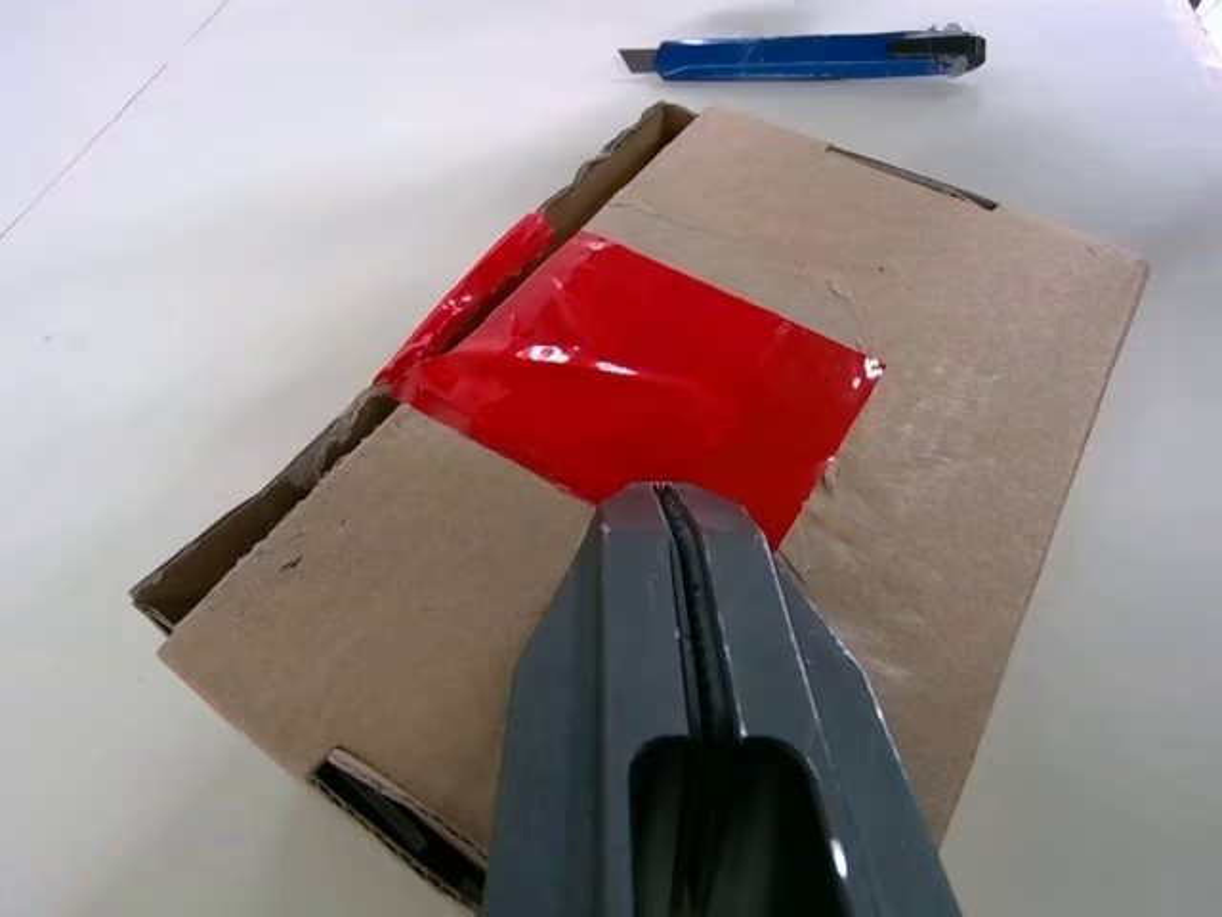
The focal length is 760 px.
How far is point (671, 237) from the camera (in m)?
0.137
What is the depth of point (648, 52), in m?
0.253
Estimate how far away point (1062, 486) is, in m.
0.110
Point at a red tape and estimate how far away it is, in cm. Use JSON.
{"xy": [631, 371], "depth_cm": 11.7}
